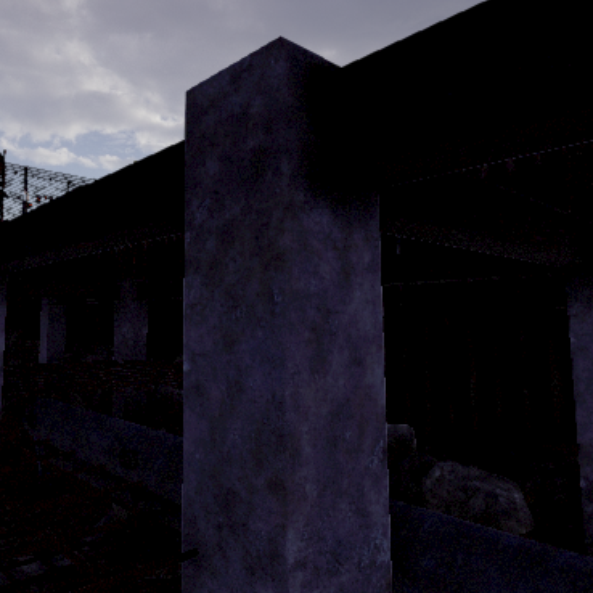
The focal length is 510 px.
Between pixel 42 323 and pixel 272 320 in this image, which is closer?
pixel 272 320

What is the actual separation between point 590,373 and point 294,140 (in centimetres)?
510

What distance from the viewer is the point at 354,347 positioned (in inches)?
83.3

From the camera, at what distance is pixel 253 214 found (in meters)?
1.94

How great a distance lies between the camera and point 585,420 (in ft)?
19.2

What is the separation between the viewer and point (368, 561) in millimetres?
2119

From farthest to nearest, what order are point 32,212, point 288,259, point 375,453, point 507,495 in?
point 507,495 > point 32,212 > point 375,453 > point 288,259

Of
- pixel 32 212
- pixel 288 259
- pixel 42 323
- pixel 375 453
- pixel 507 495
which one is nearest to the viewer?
pixel 288 259

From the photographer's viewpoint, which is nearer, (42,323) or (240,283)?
(240,283)

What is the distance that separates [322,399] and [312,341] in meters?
0.22

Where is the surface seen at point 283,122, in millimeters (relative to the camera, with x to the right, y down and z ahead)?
(-53, -641, 1861)

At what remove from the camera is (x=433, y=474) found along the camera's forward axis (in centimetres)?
780

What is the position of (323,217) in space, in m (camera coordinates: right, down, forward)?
(0.10, -0.31, 2.01)

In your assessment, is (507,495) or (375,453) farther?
(507,495)

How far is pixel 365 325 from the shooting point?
2.18 meters

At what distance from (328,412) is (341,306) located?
0.41 meters

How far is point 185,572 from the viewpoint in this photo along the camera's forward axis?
2.16 metres

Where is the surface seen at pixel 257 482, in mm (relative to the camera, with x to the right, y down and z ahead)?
(-150, 662, 1891)

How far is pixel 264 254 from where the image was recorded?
6.23 ft

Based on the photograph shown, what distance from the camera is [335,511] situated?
78.0 inches

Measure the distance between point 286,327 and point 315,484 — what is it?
0.57 m

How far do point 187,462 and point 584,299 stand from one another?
16.6 ft

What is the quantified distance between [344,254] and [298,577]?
1165 millimetres
